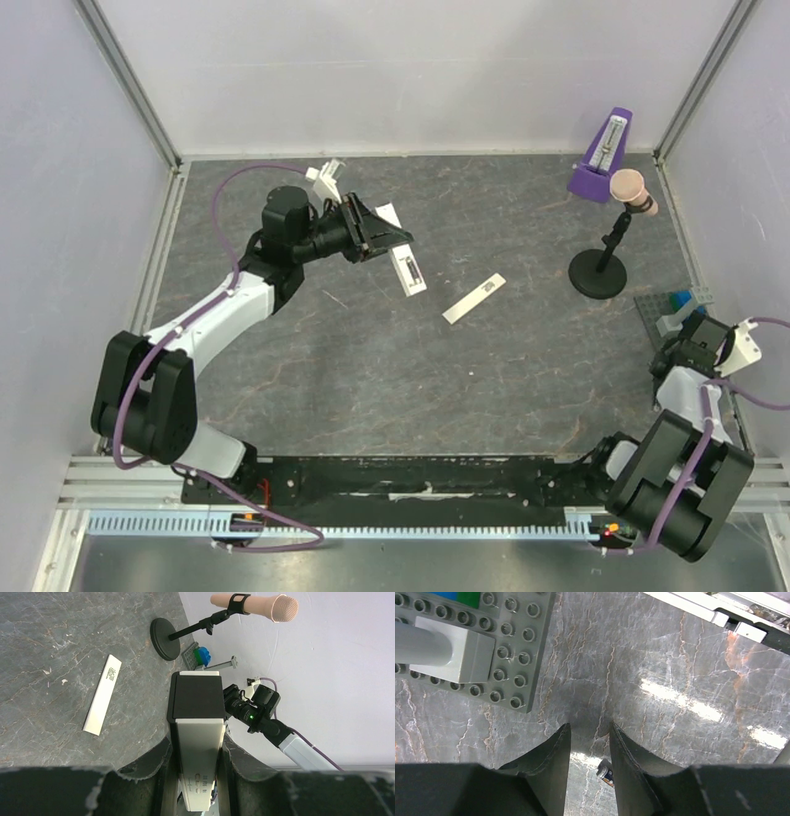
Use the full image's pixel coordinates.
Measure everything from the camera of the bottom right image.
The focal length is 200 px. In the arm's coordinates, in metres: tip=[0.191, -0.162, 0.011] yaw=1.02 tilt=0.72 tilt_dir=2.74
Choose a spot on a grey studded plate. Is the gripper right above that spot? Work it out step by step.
Grey studded plate: at (513, 666)
Spot straight below the gripper: (590, 725)
Offset right in the image ≈ -0.053 m
Offset up in the image ≈ 0.045 m
Image right, in the arm's axes = (cos(yaw), sin(yaw)) = (cos(1.02), sin(1.02)) = (0.523, 0.852)
Image up, in the arm's axes = (-sin(yaw), cos(yaw)) = (-0.852, 0.523)
Move = offset right · image right + offset up · image up = -0.053 · (0.523, 0.852) + 0.045 · (-0.852, 0.523) = (-0.066, -0.022) m
Target = tip + move = (0.191, -0.162) + (-0.066, -0.022) = (0.125, -0.184) m
Length of the move = √((-0.066)² + (-0.022)²) = 0.070 m
Lined up (within 0.02 m)? 0.070 ≥ 0.02, so no
